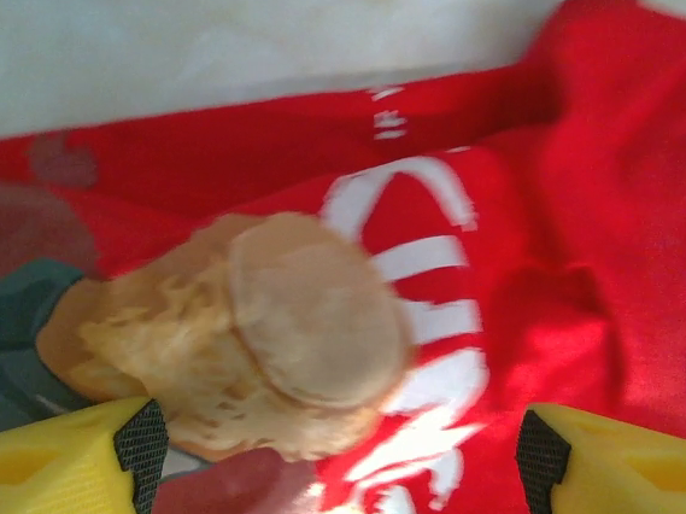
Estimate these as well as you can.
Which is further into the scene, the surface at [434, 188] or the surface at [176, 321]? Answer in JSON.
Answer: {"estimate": "surface at [434, 188]"}
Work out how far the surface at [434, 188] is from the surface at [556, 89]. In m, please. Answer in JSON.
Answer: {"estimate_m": 0.060}
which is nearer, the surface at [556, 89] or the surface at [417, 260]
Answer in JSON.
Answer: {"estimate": "surface at [417, 260]"}
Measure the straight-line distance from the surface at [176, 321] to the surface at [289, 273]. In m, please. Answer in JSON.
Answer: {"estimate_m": 0.025}
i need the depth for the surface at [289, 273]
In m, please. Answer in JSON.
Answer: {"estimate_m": 0.100}
